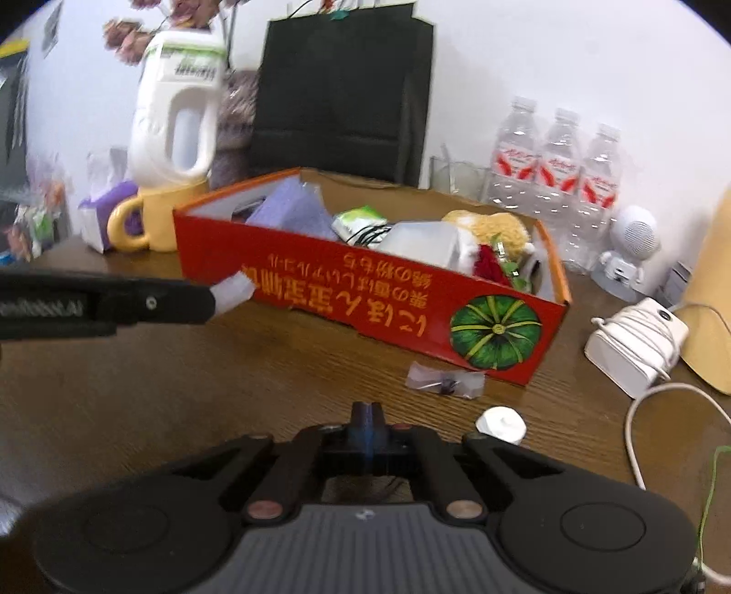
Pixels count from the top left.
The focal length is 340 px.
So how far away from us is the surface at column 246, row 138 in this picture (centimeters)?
48.7
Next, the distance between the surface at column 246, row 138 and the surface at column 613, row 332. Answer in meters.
0.587
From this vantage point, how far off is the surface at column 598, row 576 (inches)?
1.3
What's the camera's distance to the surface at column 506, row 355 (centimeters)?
21.3
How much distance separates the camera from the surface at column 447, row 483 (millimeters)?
66
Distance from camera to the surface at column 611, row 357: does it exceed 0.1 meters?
yes
